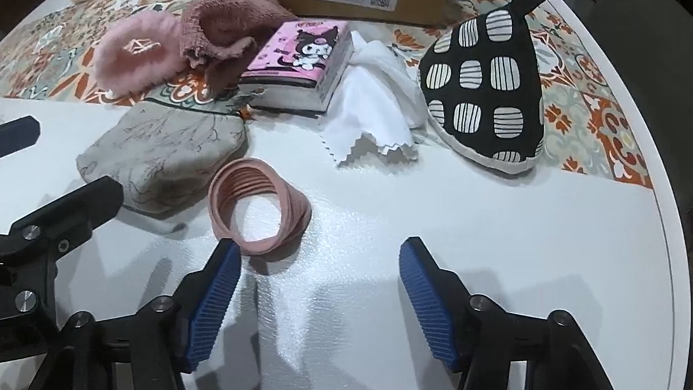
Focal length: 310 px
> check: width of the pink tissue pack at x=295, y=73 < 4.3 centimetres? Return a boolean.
False
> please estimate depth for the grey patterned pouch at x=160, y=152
Maybe 14.8 centimetres.
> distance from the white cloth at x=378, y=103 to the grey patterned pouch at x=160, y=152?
It comes to 12.3 centimetres.
